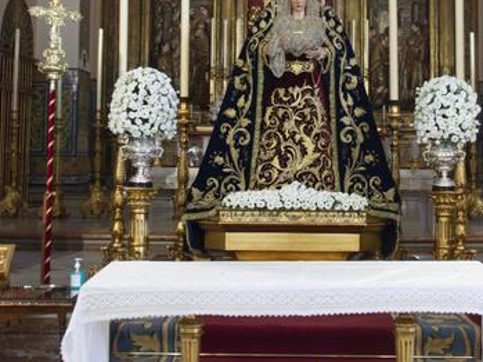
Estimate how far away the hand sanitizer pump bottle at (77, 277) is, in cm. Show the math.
Opposite edges: (81, 259), (73, 296)
Real span ≈ 23.8 cm
Span in the image = √((81 - 73)² + (296 - 259)²) = 38 px
Focal length ≈ 960 px
Depth = focal length · real span / span in the image = 960 · 23.8 / 38 = 601.3 cm
